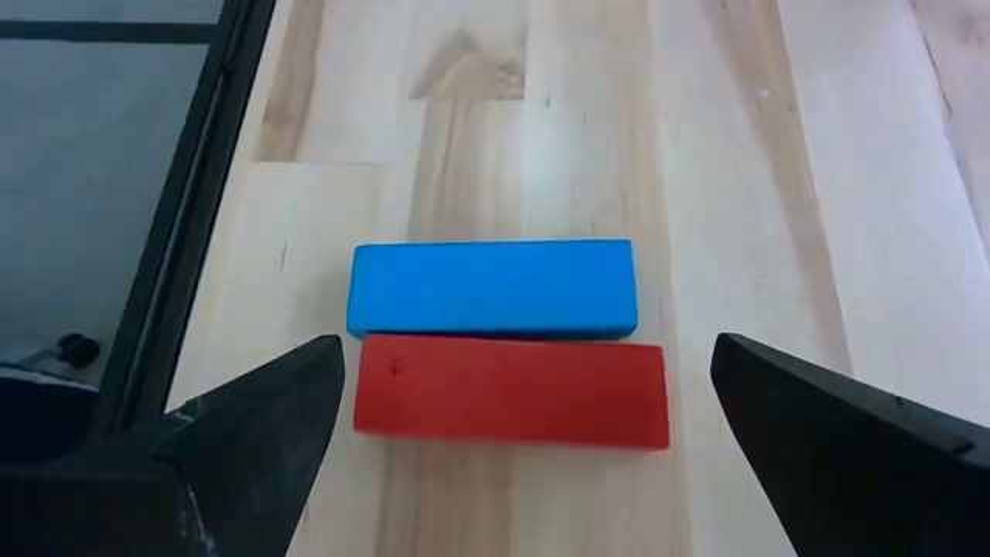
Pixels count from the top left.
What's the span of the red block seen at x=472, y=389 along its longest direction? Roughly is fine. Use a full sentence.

The estimate for the length of the red block seen at x=472, y=389 is 8 cm.

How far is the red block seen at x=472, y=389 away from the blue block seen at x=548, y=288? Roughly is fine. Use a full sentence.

The distance from the red block seen at x=472, y=389 to the blue block seen at x=548, y=288 is 3 cm.

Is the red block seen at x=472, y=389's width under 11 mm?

no

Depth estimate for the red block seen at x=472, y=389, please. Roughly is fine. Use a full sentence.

The depth of the red block seen at x=472, y=389 is 12 cm.

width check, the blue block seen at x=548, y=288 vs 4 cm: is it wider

no

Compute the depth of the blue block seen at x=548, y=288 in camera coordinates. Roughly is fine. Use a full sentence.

From where the picture was taken, the blue block seen at x=548, y=288 is about 13 cm away.

